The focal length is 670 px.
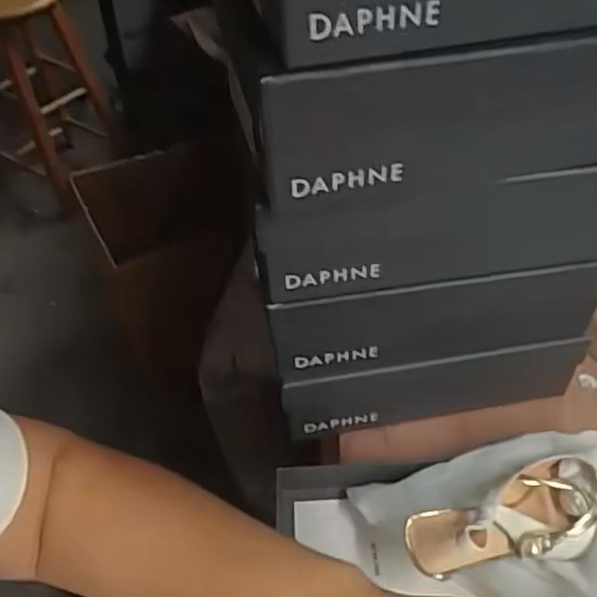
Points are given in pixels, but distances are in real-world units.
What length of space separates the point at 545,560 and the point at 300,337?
273 millimetres

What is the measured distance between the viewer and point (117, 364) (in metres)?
1.713

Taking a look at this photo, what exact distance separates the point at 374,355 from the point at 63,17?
148.1 cm

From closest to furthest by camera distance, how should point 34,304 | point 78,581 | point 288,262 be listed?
1. point 78,581
2. point 288,262
3. point 34,304

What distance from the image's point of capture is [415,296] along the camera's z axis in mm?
547

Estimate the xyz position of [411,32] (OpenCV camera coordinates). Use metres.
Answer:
(0.064, -0.146, 0.391)

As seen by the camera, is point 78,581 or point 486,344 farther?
point 486,344

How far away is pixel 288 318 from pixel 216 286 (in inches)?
44.02

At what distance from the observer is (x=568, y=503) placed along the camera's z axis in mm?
532

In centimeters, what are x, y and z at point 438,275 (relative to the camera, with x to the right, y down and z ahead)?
(11.3, -1.7, 53.4)

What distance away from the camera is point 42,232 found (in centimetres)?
183.9

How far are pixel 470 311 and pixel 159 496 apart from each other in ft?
1.038

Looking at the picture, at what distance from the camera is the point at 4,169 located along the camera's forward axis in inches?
80.32

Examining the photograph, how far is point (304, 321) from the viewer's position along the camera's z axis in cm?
55.0

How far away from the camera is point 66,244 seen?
180.6cm

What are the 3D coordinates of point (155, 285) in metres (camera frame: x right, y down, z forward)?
(-0.334, -0.024, 1.678)

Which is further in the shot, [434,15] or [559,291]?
[559,291]

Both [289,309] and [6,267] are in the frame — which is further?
[6,267]

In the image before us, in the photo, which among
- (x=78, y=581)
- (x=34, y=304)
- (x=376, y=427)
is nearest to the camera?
(x=78, y=581)

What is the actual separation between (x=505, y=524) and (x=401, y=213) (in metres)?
0.260

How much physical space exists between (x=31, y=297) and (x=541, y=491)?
1.454m

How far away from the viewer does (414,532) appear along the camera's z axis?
521 millimetres

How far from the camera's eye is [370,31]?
14.98 inches
